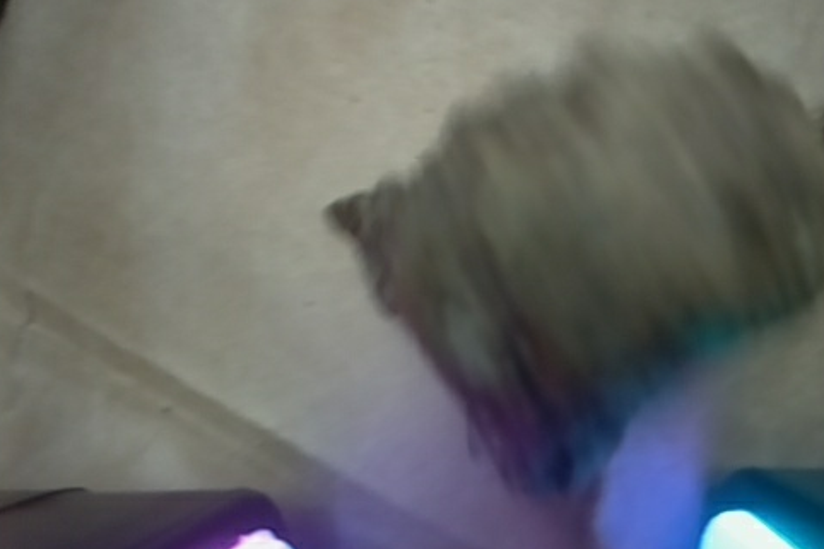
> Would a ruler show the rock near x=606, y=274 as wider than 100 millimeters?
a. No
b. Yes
a
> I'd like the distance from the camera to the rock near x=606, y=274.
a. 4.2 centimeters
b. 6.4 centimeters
b
